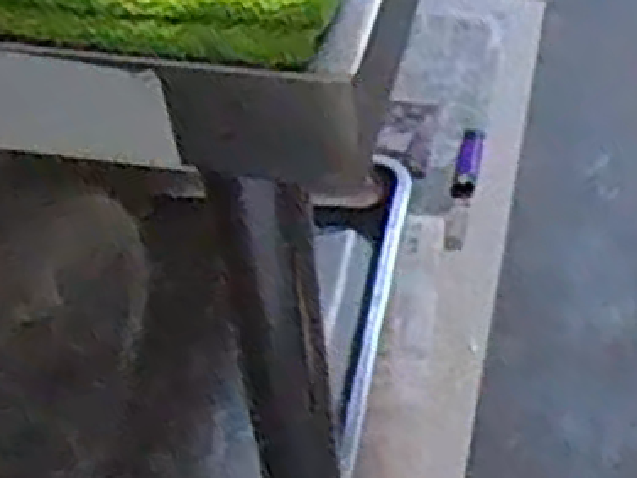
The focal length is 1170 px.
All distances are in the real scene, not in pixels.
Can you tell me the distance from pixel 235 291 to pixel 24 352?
0.569 feet

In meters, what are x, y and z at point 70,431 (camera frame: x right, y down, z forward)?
(-0.197, 0.153, 0.960)

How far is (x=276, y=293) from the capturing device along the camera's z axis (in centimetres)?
99.4

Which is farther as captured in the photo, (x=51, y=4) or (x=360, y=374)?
(x=360, y=374)

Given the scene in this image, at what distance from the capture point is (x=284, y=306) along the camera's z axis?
1.002 m

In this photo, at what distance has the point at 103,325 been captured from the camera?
97.9 cm

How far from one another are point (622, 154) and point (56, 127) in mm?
1145

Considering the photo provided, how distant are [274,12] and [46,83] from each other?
0.310 ft

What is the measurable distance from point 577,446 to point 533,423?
0.053m

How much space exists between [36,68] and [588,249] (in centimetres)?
107.4

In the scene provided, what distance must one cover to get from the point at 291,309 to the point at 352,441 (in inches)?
6.24

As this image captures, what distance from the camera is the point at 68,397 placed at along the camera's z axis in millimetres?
966

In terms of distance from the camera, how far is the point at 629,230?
1434 mm

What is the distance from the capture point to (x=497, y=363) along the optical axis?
1.225 metres

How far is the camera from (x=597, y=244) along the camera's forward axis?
141.9 cm

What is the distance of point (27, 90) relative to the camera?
443 millimetres

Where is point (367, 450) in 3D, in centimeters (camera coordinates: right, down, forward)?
(3.9, 16.4, 91.7)

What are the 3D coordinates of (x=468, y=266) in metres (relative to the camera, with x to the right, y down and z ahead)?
(0.144, 0.026, 1.110)

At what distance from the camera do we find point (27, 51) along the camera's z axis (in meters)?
0.421
